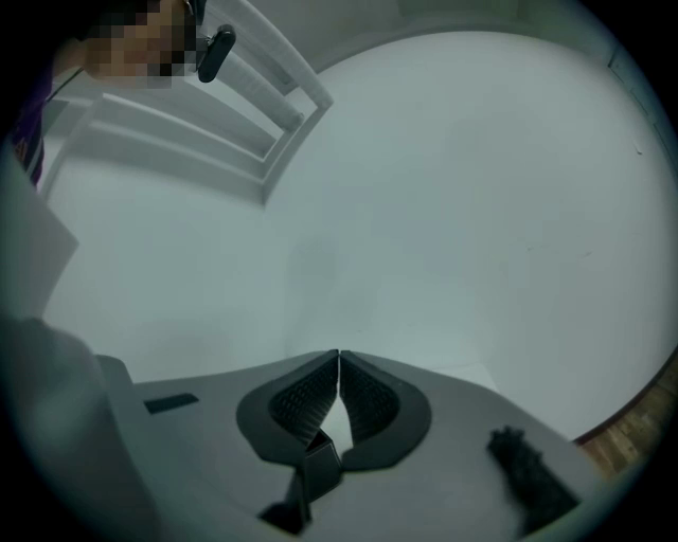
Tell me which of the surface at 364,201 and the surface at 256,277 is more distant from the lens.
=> the surface at 256,277
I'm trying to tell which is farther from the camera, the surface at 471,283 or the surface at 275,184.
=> the surface at 275,184
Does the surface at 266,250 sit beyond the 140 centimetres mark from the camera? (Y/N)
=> N
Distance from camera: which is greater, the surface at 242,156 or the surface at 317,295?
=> the surface at 242,156
